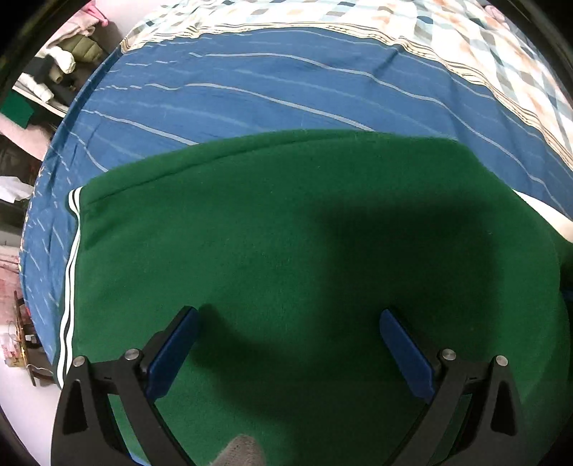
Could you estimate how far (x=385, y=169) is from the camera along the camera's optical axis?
114mm

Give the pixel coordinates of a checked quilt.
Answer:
(484,43)

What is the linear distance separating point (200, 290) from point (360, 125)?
0.507 ft

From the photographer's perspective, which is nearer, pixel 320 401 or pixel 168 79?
pixel 320 401

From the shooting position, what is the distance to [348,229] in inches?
4.53

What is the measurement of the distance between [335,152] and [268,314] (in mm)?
99

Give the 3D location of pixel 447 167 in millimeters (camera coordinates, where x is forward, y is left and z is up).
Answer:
(108, -104, 48)

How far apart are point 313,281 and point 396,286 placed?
0.152 feet

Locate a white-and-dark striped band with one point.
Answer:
(72, 251)

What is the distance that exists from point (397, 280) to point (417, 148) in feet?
0.273

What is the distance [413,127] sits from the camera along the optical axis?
129 mm

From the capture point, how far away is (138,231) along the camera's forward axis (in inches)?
5.32

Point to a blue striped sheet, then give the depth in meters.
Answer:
(269, 90), 0.158 meters

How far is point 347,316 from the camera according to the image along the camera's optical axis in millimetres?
108

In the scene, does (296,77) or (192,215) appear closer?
(192,215)

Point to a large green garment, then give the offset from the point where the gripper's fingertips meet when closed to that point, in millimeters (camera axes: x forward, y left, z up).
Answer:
(287, 251), offset (-12, 0, 30)

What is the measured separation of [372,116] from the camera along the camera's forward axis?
136 millimetres

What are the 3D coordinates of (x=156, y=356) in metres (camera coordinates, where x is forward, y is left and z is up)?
(0.065, 0.050, -0.043)

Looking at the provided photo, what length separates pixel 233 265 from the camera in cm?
12.1

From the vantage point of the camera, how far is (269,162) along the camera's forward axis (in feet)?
0.404

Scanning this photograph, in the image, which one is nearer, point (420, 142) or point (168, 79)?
point (420, 142)
